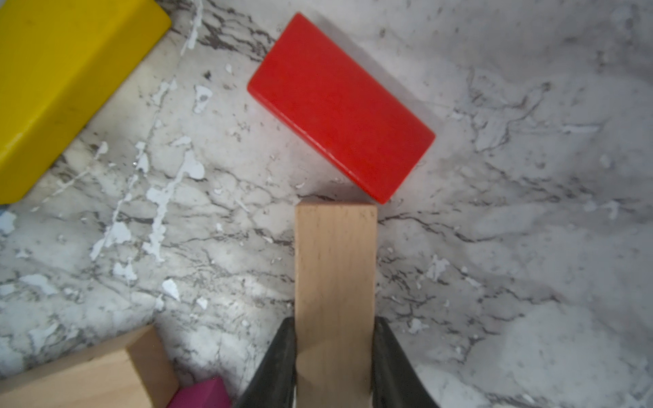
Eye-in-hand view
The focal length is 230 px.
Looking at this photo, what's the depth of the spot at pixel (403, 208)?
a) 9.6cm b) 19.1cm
a) 9.6cm
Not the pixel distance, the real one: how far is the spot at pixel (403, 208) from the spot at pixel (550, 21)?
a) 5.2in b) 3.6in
b) 3.6in
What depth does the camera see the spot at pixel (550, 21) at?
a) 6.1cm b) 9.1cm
b) 9.1cm
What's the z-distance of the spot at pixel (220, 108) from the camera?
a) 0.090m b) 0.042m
a) 0.090m
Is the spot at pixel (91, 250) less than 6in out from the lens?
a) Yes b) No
a) Yes
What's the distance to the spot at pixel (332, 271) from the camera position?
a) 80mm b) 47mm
a) 80mm
